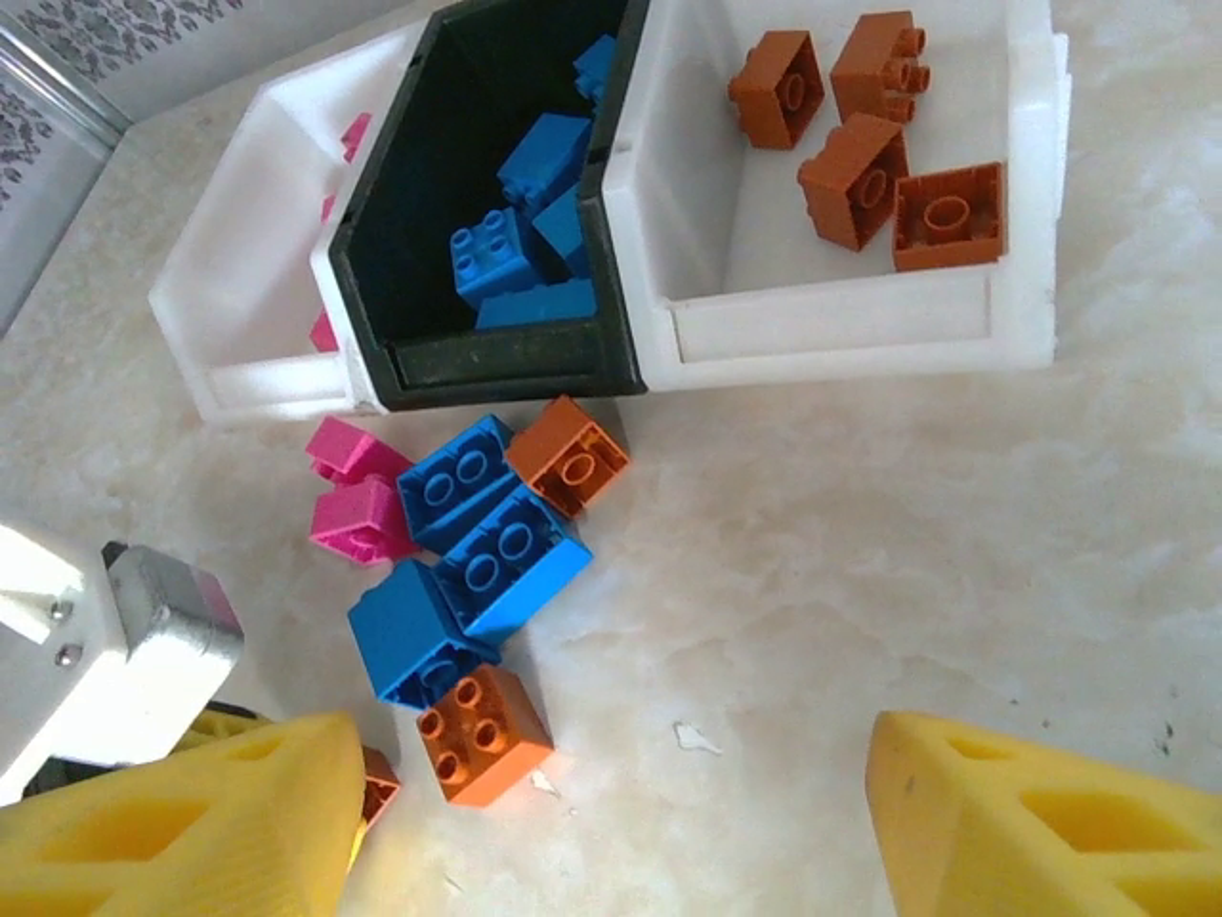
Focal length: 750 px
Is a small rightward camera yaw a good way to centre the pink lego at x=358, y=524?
no
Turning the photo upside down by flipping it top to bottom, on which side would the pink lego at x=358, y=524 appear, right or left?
left
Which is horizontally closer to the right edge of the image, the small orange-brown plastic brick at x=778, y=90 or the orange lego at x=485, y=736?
the small orange-brown plastic brick
